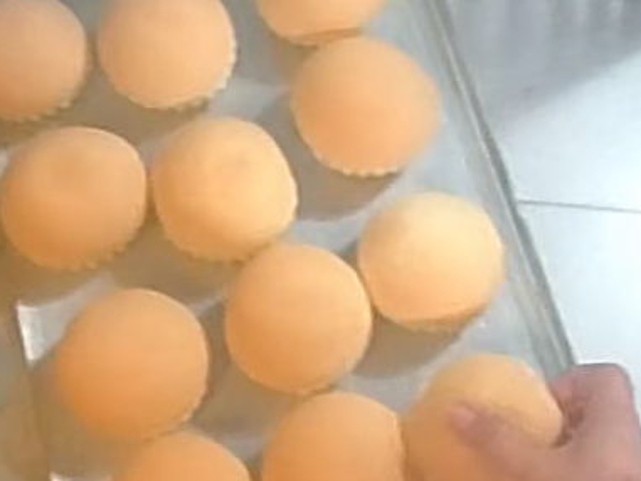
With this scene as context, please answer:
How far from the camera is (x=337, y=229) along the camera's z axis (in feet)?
2.461

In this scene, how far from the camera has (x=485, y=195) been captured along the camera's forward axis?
0.763m

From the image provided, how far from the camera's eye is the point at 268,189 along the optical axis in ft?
2.324

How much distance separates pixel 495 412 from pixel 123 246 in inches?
10.20

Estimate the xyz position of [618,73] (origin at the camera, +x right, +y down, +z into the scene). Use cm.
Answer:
(43.7, -24.6, 166.1)

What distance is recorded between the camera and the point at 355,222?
75.6 cm

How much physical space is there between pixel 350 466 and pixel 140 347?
147 mm

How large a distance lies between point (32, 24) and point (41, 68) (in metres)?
0.030

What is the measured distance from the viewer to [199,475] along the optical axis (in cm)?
66.1

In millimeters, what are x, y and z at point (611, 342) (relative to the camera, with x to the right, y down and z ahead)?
(401, 141, 1557)

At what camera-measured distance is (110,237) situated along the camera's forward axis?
2.322 feet

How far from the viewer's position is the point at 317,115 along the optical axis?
0.739 metres

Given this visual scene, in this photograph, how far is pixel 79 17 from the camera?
30.46 inches

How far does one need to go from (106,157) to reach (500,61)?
3.504 feet

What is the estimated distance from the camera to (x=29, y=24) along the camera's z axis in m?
0.747

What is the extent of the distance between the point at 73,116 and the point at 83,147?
0.078 metres

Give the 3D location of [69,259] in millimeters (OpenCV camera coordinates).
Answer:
(-160, 12, 705)

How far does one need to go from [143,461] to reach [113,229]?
0.148 m
